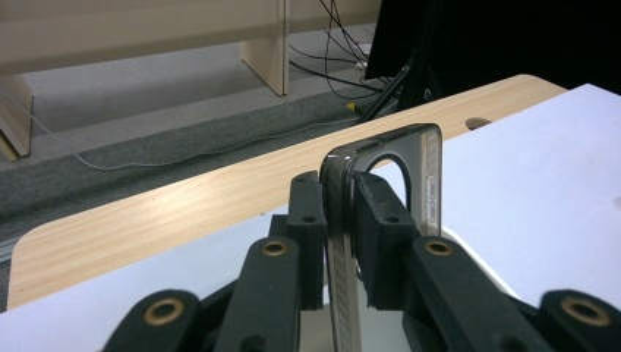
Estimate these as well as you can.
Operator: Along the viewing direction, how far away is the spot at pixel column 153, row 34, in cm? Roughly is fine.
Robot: 125 cm.
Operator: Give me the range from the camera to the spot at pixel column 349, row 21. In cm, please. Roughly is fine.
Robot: 162 cm.
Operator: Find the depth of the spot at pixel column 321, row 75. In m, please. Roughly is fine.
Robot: 1.93 m.
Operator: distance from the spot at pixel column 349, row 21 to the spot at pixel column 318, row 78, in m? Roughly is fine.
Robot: 0.38 m.
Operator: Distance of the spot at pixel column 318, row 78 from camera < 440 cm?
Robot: Yes.
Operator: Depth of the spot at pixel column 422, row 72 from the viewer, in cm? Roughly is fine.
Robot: 140 cm.
